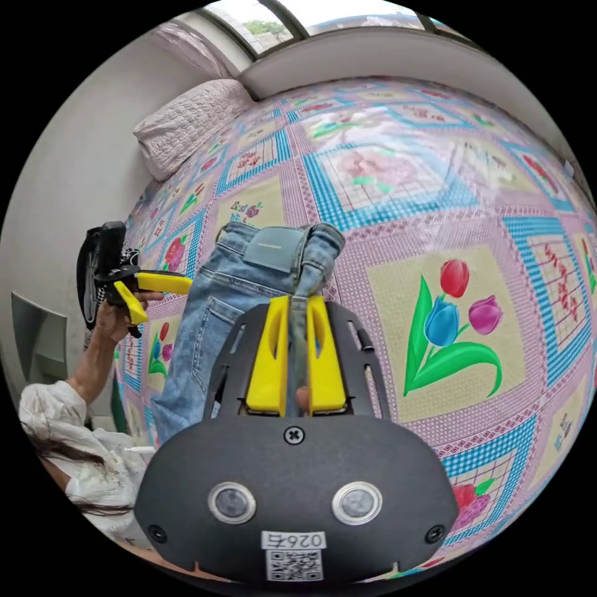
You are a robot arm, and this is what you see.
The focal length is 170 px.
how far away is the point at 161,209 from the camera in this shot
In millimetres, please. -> The depth is 622 mm.
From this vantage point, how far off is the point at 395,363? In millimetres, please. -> Looks like 141 mm.
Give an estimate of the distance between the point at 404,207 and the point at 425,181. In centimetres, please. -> They're about 6.7 cm apart.
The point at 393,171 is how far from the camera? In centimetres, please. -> Roughly 19.3 cm.
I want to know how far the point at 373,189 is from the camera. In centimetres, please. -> 19.8 cm, roughly.
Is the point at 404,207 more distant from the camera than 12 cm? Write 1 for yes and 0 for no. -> 1
